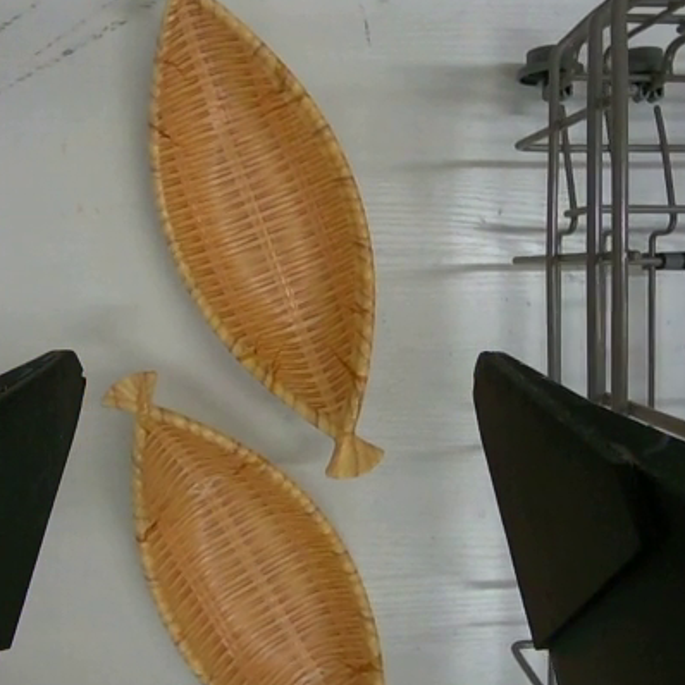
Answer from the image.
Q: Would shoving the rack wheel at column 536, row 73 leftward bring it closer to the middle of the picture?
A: Yes.
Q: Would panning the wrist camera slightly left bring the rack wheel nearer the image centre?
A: No.
